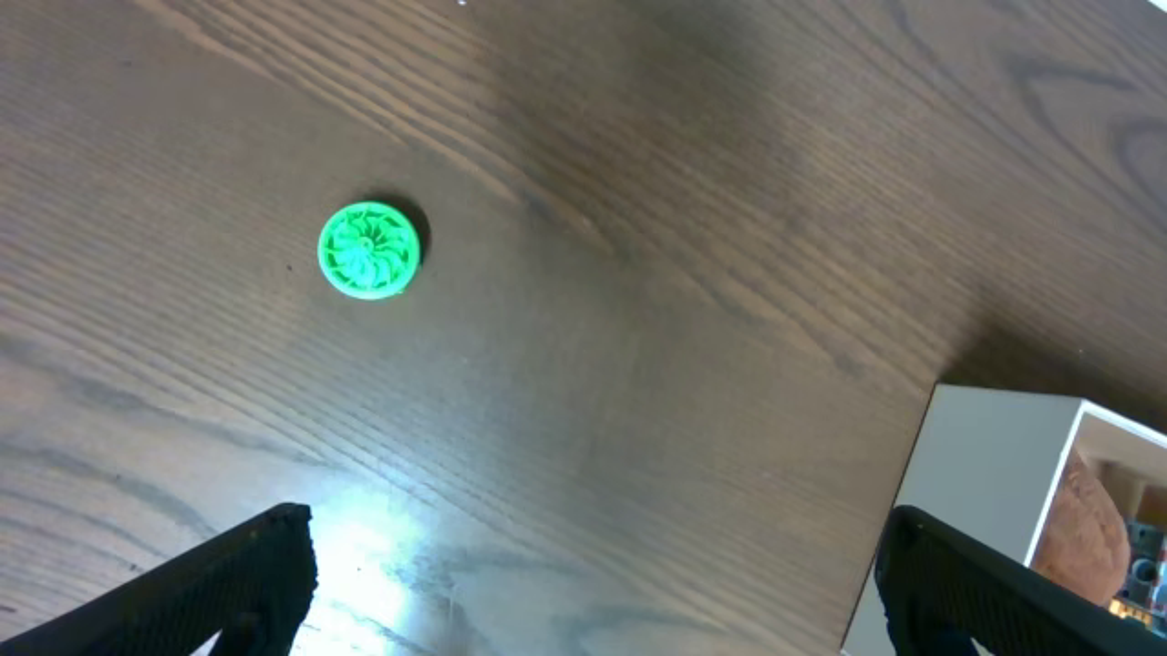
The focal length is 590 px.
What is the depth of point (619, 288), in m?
0.361
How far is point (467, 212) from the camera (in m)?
0.347
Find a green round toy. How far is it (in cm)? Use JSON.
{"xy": [371, 245], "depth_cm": 31.4}
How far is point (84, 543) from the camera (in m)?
0.311
